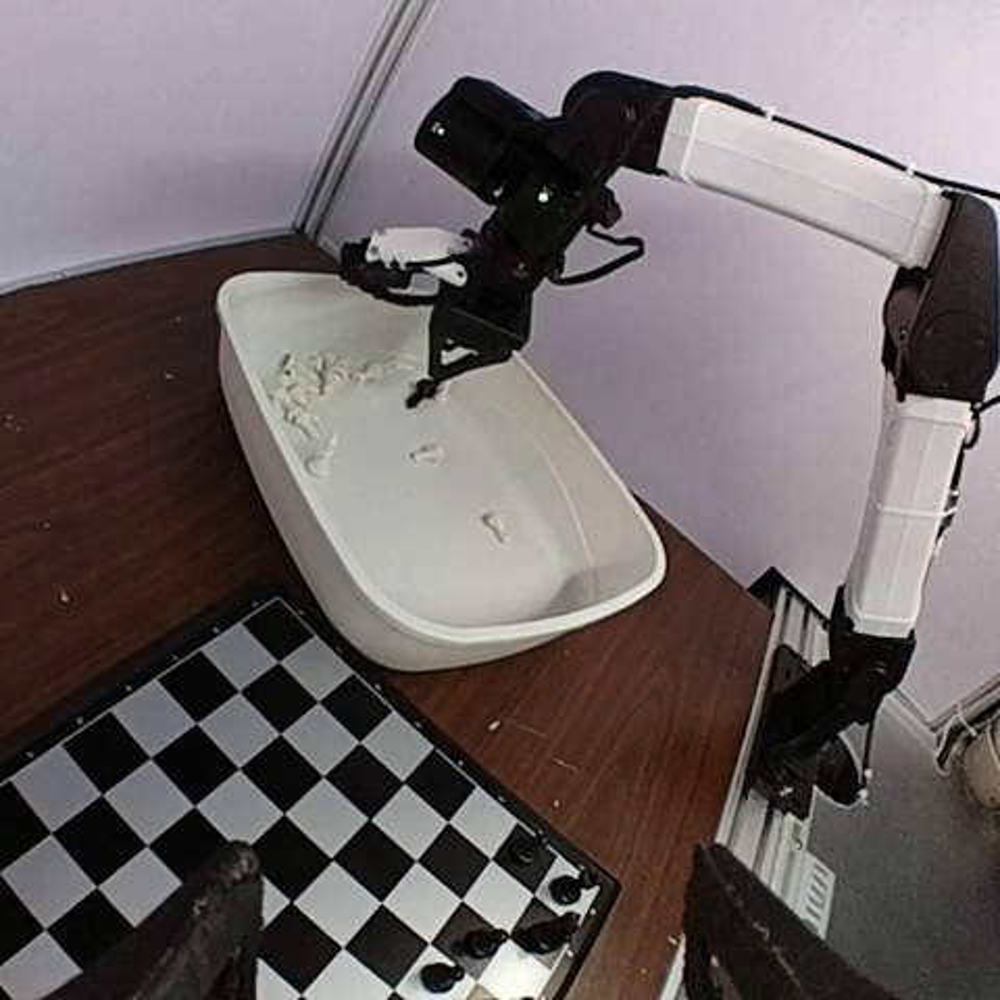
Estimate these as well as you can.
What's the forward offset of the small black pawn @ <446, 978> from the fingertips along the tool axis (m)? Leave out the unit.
0.109
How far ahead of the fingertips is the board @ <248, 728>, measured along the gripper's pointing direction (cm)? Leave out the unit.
20.0
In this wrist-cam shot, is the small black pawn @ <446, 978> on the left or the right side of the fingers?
left
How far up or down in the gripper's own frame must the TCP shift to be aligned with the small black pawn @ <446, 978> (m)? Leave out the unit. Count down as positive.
0.232
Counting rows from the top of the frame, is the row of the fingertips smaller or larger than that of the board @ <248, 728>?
larger
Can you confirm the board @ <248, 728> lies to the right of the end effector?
no
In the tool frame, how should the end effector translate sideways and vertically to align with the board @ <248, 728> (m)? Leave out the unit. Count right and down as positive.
-0.116, 0.150
